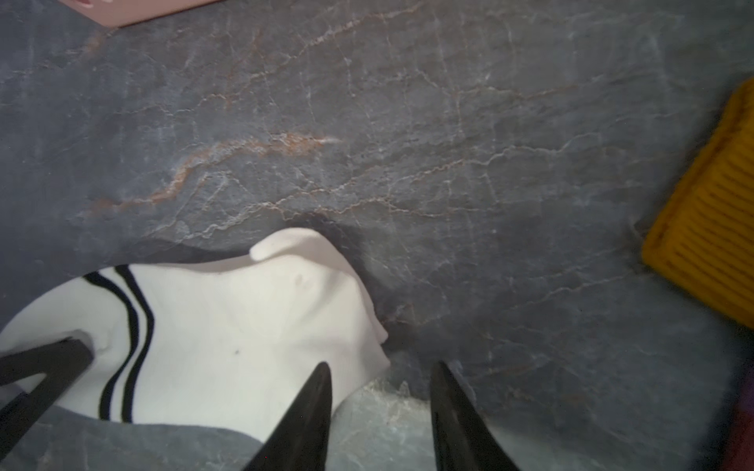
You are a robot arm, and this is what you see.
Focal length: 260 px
Prompt: Distance from the jaw tips to the white sock at column 213, row 337 along the approach axis? Roughly is fine. Say it as you would aloud.
Response: Four centimetres

Prompt: How far sideways must you move the gripper to be aligned with the white sock at column 213, row 337? Roughly is fine. Say it as you would aloud.
Response: Nine centimetres to the left

